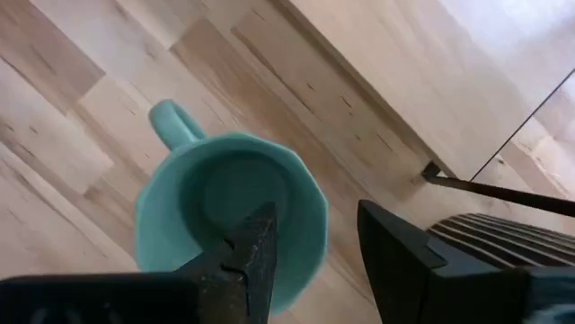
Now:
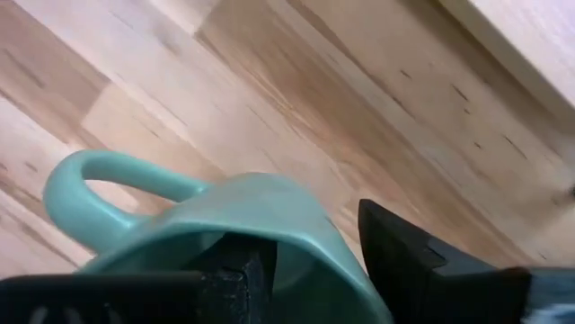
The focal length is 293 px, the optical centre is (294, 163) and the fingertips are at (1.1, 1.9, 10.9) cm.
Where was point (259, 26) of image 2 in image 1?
[214, 48]
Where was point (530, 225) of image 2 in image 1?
[396, 197]
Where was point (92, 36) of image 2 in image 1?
[95, 41]
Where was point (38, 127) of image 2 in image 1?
[44, 100]
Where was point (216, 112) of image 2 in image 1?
[179, 101]
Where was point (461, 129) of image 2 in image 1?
[347, 125]
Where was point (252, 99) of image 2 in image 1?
[206, 95]
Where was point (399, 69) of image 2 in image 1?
[306, 83]
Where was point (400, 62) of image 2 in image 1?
[306, 78]
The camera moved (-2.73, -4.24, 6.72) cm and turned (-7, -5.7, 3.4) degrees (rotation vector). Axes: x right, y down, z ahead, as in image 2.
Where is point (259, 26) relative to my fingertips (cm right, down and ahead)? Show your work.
In image 1: (214, 48)
Lens distortion: small
Corrected for the turn = (214, 48) rotated by (7, 5.7, -3.4) degrees = (233, 12)
Shift in x = 233 - 259 = -26 px
Pixels from centre = 233 - 294 = -61 px
Depth = (focal length * move right - pixels from centre * move ahead) / shift = (293 * (-2.73) - (-61) * 6.72) / (-26) = (-799.89 - (-409.92)) / (-26) = -389.97 / (-26) = 15.0 cm
Right of the camera = (x - centre x) * depth / focal length = (259 - 294) * 15.0 / 293 = -1.8 cm
Down from the camera = (y - centre y) * depth / focal length = (26 - 163) * 15.0 / 293 = -7.0 cm
From the fingertips = (right, down, depth) - fingertips = (-1.8, -7.0, 15.0) - (1.1, 1.9, 10.9) = (-2.9, -8.9, 4.1) cm
Between the fingers? no
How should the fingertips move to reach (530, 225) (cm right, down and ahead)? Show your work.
In image 1: (396, 197)
Lens distortion: small
Corrected for the turn = (396, 197) rotated by (7, 5.7, -3.4) degrees = (430, 154)
Shift in x = 430 - 530 = -100 px
Pixels from centre = 430 - 294 = 136 px
Depth = (focal length * move right - pixels from centre * move ahead) / shift = (293 * (-2.73) - 136 * 6.72) / (-100) = (-799.89 - 913.92) / (-100) = -1713.81 / (-100) = 17.1 cm
Right of the camera ≈ 13.9 cm
Down from the camera ≈ 3.7 cm
From the fingertips = (right, down, depth) - fingertips = (13.9, 3.7, 17.1) - (1.1, 1.9, 10.9) = (12.8, 1.8, 6.2) cm
Between the fingers? no
